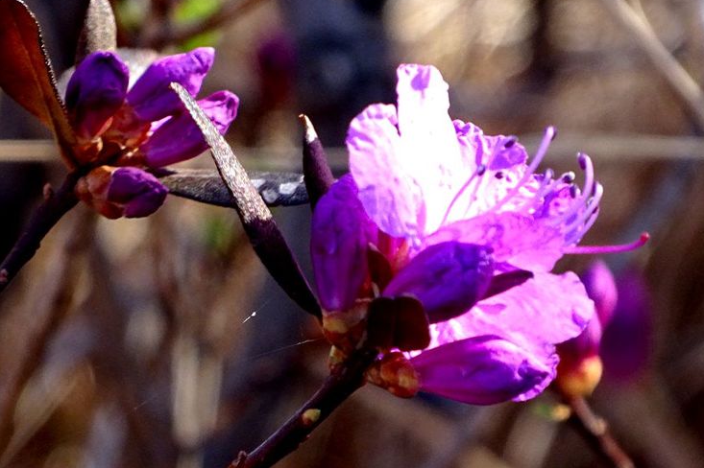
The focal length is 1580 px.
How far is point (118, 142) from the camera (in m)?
0.192
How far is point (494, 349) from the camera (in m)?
0.174
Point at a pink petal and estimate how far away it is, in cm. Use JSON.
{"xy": [429, 140], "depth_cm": 17.9}
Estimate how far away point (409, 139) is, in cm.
17.7
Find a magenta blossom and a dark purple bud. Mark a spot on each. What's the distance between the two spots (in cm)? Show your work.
Magenta blossom: at (458, 243), depth ≈ 17.0 cm
Dark purple bud: at (482, 370), depth ≈ 17.3 cm
Gap in the image plane ≈ 1.4 cm
Depth gap = 17.3 - 17.0 = 0.3 cm
Straight-line distance = √(gap in the image plane² + depth gap²) = √(1.4² + 0.3²) = 1.4 cm
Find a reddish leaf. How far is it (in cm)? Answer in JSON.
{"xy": [22, 63], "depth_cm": 18.1}
